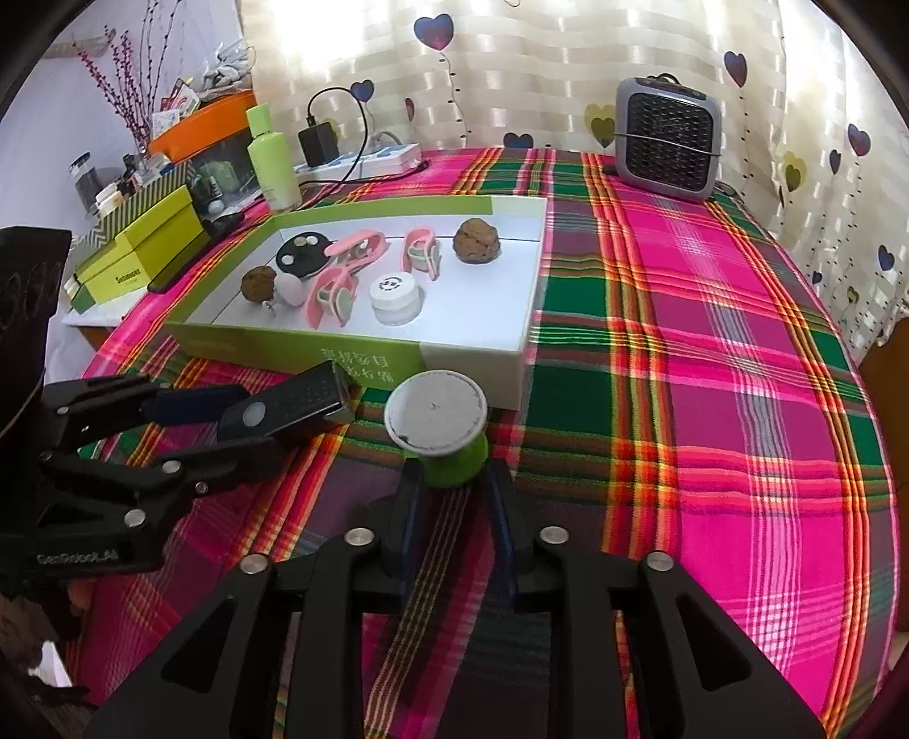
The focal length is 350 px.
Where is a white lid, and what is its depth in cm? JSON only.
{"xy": [437, 411], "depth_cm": 11.4}
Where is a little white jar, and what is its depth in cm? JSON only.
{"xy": [396, 296], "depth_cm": 17.8}
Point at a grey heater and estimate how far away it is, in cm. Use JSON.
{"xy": [667, 127], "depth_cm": 22.8}
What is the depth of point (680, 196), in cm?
27.9
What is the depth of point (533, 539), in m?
0.078
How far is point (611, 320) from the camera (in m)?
0.173
